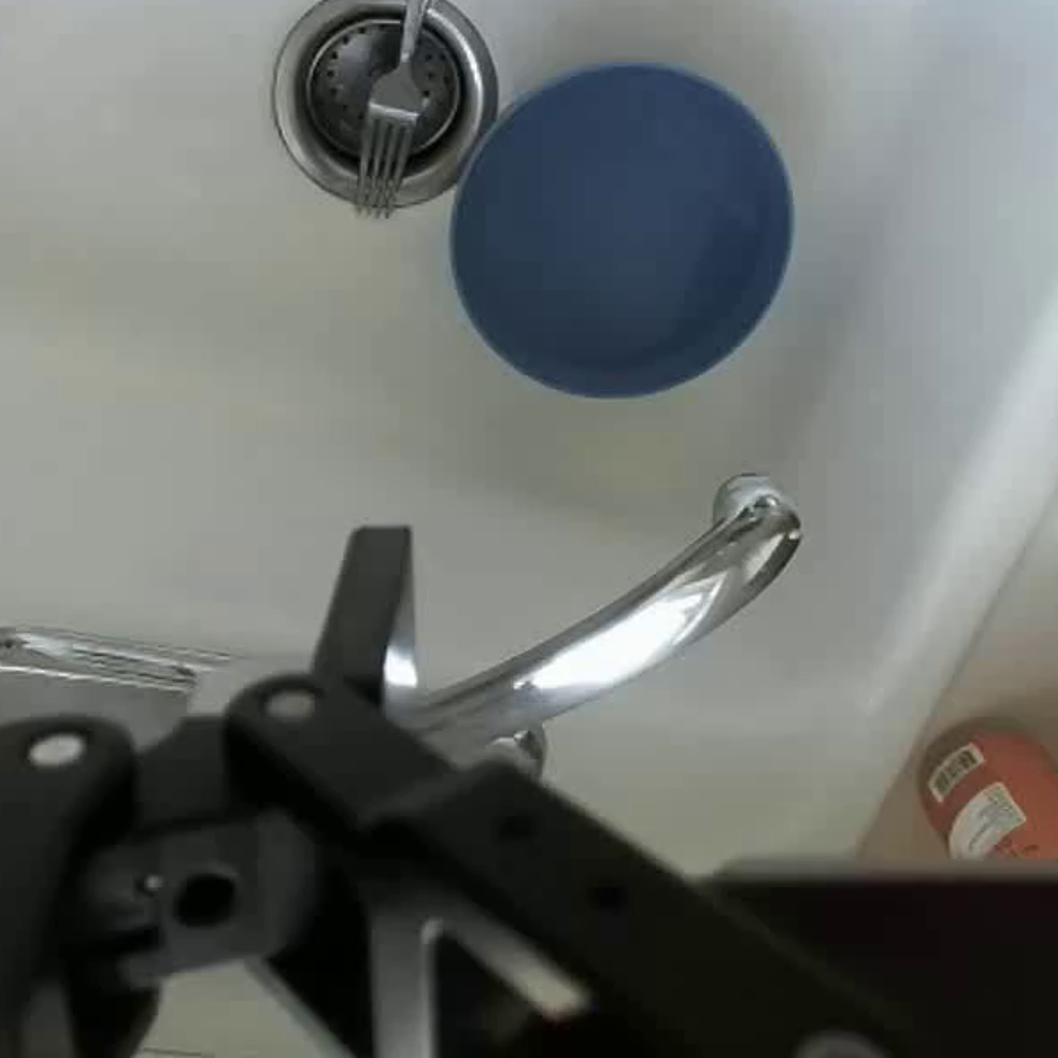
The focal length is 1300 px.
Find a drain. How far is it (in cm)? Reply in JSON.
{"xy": [336, 56], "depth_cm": 65.2}
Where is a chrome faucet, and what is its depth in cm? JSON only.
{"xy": [27, 673], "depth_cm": 54.1}
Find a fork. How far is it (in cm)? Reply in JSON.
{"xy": [392, 109], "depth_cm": 66.9}
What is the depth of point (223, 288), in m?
0.69
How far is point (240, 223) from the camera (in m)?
0.68
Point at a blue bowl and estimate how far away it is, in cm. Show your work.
Location: (621, 219)
Opposite edges: (452, 231), (792, 231)
Size in pixels = 792 − 452 = 340 px
Physical size ≈ 17.0 cm
Distance = focal length × physical size / size in pixels = 1300 × 17.0 / 340 = 65.0 cm
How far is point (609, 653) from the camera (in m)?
0.41
